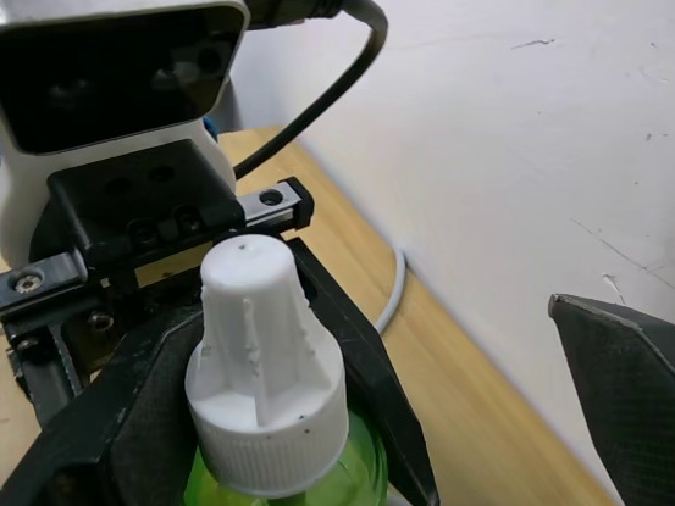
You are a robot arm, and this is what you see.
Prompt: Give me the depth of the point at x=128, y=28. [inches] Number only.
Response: 3.2

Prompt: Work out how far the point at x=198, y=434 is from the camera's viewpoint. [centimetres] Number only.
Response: 7.8

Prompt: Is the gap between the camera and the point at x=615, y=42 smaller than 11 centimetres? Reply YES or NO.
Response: NO

